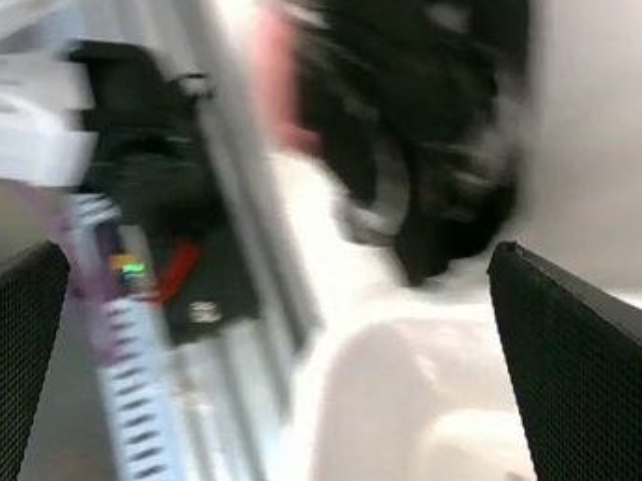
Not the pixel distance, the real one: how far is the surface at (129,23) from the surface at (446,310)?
roughly 44.6 centimeters
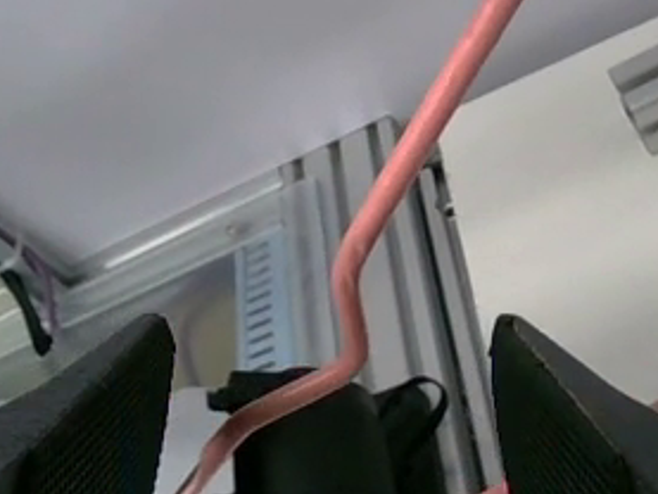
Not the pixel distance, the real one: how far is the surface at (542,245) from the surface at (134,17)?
roughly 27.7 centimeters
